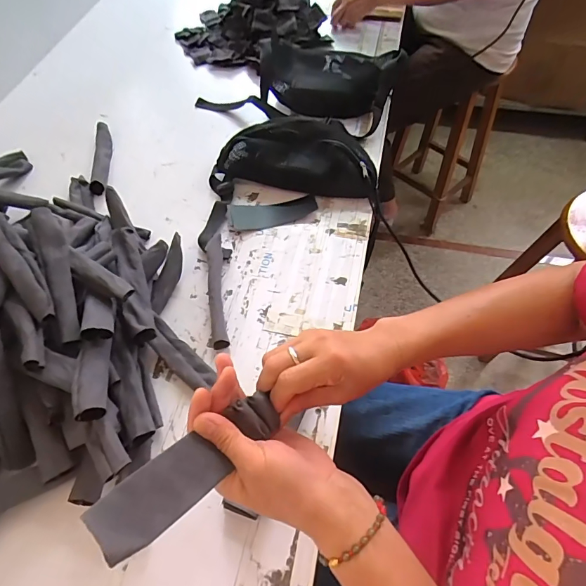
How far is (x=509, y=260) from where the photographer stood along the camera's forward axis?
1.52m

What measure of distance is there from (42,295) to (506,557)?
19.98 inches

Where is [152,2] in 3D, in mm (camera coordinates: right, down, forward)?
(-456, -940, 1275)

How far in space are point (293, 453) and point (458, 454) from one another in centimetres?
19.6

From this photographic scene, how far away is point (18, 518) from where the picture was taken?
450mm

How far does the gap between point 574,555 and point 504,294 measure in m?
0.24

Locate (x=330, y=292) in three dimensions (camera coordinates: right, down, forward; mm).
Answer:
(58, -1, 603)

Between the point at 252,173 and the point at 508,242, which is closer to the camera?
the point at 252,173

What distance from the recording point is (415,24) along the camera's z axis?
38.89 inches

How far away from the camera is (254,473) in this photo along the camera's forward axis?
29.2 centimetres

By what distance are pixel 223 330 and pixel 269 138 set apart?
13.78 inches

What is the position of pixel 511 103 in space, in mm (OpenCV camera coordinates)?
(928, -806, 1677)

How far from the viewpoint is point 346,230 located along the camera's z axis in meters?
0.67

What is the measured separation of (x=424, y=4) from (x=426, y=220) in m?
0.79

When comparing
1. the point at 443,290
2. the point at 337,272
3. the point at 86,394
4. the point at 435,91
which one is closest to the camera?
the point at 86,394

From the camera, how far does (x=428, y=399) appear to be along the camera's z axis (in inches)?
22.21

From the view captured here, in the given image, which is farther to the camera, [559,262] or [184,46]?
[559,262]

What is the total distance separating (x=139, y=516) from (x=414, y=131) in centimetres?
188.1

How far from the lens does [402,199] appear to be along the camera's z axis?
65.00 inches

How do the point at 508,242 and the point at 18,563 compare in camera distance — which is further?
the point at 508,242

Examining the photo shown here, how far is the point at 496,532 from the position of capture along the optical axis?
28.2cm

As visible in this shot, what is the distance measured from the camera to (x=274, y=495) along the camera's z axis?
0.956ft

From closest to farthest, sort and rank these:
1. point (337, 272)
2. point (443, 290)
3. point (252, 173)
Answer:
point (337, 272), point (252, 173), point (443, 290)
